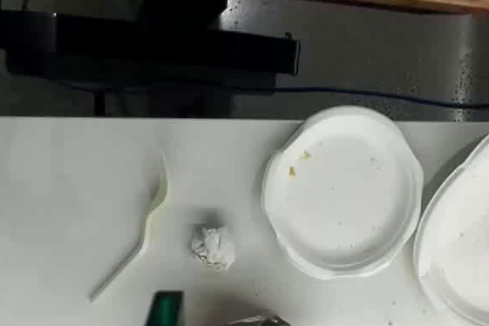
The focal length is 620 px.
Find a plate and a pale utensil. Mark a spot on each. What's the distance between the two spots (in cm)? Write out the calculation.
Plate: pixel (342, 186), depth ≈ 55.0 cm
Pale utensil: pixel (165, 183), depth ≈ 51.5 cm
Difference in the image plane ≈ 15.3 cm
Depth difference = 55.0 - 51.5 = 3.5 cm
Total distance = sqrt(difference in the image plane^2 + depth difference^2) = sqrt(15.3^2 + 3.5^2) = 15.7 cm
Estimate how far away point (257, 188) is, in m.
0.535
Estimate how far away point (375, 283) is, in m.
0.573
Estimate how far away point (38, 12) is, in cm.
120.3
